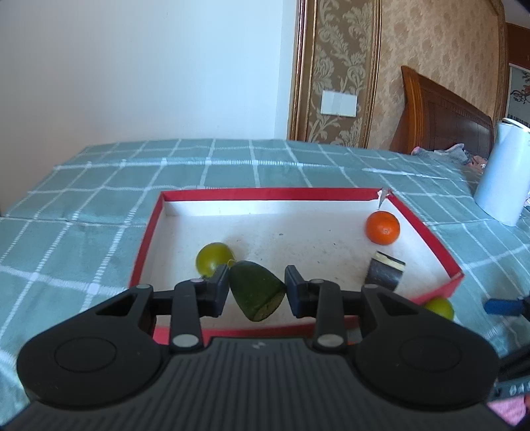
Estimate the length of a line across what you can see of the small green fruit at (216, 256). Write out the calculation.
Physical size ≈ 3.4 cm
Opposite edges: (195, 267), (231, 249)
Size in the image = √((231 − 195)² + (267 − 249)²) = 40 px
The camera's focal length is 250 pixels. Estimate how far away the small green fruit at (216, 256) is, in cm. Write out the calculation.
Distance from the camera = focal length × physical size ÷ size in the image = 250 × 3.4 ÷ 40 = 21.2 cm
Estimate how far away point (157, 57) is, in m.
0.62
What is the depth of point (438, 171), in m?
0.58
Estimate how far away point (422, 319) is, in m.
0.06
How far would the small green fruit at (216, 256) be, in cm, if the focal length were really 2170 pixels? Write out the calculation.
Distance from the camera = focal length × physical size ÷ size in the image = 2170 × 3.4 ÷ 40 = 184.4 cm
